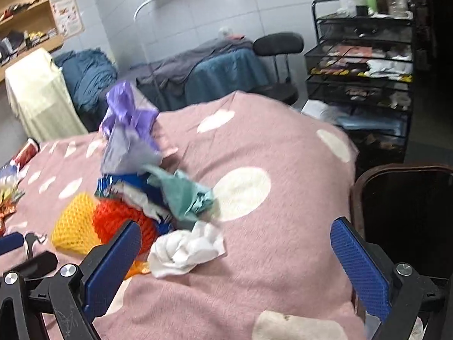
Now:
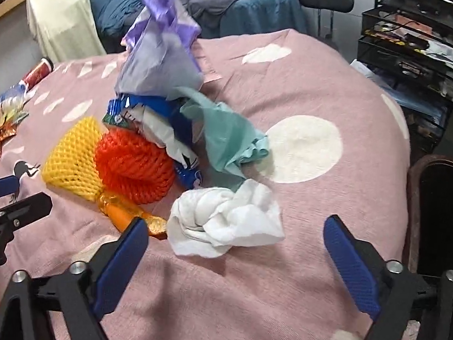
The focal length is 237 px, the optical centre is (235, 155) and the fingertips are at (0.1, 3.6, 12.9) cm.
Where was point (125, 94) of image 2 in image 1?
[108, 174]
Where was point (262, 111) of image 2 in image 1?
[211, 171]
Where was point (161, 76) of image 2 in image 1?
[129, 160]
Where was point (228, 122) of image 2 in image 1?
[180, 185]
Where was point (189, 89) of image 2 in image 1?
[150, 166]
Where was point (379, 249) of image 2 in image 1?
[305, 254]
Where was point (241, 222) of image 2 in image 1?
[194, 249]
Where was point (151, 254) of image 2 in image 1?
[139, 280]
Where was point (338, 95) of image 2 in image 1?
[270, 144]
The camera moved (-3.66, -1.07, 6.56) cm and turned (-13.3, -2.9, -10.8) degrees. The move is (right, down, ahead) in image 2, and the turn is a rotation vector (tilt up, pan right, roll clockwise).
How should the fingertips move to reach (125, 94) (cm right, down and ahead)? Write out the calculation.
In image 1: (108, 174)
Lens distortion: too large to triangulate
Estimated depth ≈ 16.3 cm
Right of the camera ≈ -8.4 cm
Down from the camera ≈ -4.7 cm
From the fingertips = (right, down, depth) - fingertips = (-8.4, -4.7, 16.3) - (0.1, 3.6, 12.9) = (-8.5, -8.3, 3.4) cm
Between the fingers? no
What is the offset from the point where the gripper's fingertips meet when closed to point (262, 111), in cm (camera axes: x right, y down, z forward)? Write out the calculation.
In image 1: (211, 171)
Lens distortion: small
Corrected for the turn = (211, 171) rotated by (13.3, 2.9, 10.8) degrees = (225, 112)
Disparity in x = 225 - 262 = -37 px
Pixels from centre = 225 - 235 = -10 px
Depth = (focal length * move right - pixels from centre * move ahead) / disparity = (237 * (-3.66) - (-10) * 6.56) / (-37) = (-867.42 - (-65.6)) / (-37) = -801.82 / (-37) = 21.7 cm
Right of the camera = (x - centre x) * depth / focal length = (262 - 235) * 21.7 / 237 = 2.5 cm
Down from the camera = (y - centre y) * depth / focal length = (111 - 155) * 21.7 / 237 = -4.0 cm
From the fingertips = (right, down, depth) - fingertips = (2.5, -4.0, 21.7) - (0.1, 3.6, 12.9) = (2.4, -7.6, 8.8) cm
Between the fingers? no
